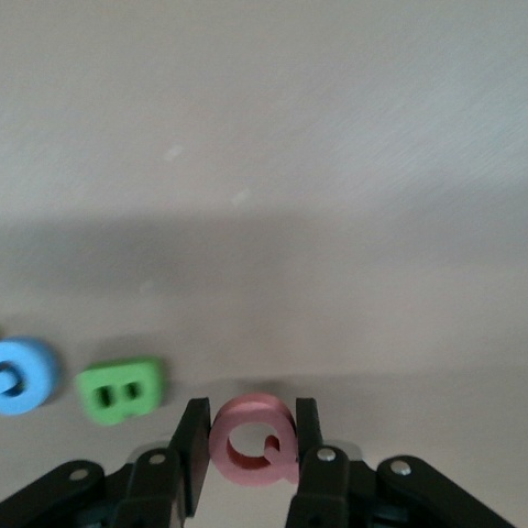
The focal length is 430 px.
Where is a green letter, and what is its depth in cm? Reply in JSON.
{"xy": [117, 389], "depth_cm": 17.0}
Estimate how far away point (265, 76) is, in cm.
15.9
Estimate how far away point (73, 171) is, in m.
0.165
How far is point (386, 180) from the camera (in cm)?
16.4
